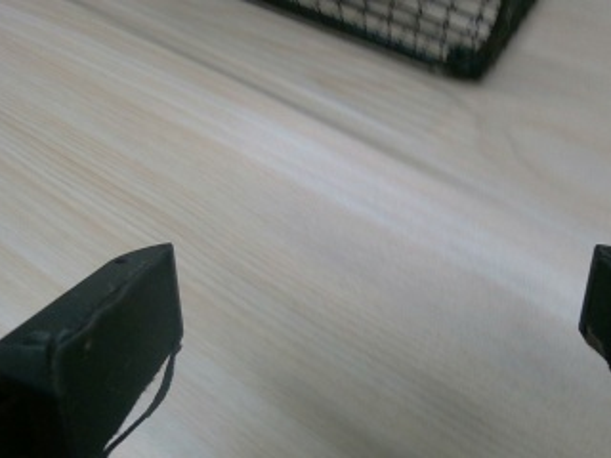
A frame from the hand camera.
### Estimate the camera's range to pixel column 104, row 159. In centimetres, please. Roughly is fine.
19 cm

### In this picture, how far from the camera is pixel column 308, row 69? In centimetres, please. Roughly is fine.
20 cm

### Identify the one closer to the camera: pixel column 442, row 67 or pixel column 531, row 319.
pixel column 531, row 319

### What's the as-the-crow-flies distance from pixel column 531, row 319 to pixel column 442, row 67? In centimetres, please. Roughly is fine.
12 cm

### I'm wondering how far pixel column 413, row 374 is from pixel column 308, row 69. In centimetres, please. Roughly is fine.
15 cm

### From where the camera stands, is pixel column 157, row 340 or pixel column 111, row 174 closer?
pixel column 157, row 340

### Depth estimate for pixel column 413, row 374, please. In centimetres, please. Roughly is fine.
13 cm

